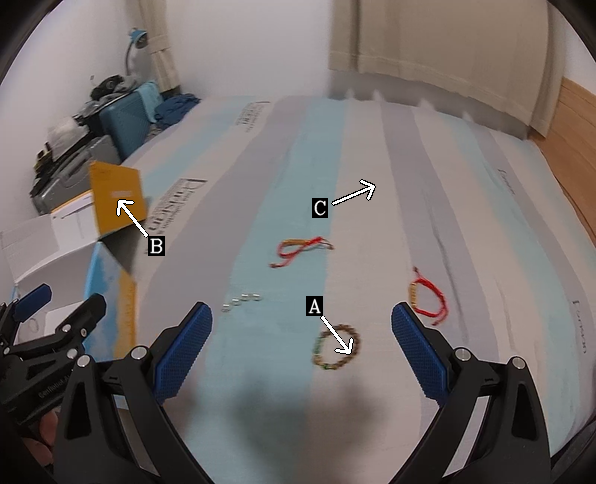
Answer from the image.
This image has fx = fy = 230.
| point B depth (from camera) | 31.5 centimeters. |
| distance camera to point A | 26.3 centimeters. |
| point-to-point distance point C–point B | 53.7 centimeters. |
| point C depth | 50.8 centimeters. |
